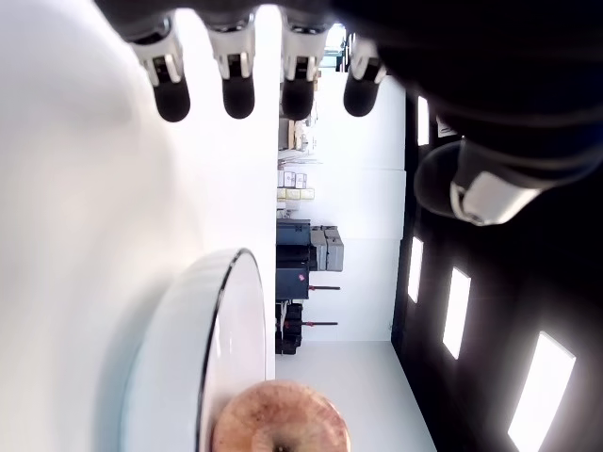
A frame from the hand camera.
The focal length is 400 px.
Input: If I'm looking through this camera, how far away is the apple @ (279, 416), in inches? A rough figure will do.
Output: Approximately 7 inches
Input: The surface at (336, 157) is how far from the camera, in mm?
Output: Approximately 3953 millimeters
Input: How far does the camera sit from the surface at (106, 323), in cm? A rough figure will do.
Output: Approximately 11 centimeters
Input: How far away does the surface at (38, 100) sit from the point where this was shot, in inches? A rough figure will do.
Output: Approximately 3 inches
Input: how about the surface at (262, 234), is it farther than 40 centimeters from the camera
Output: Yes
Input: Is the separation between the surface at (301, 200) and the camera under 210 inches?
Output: Yes
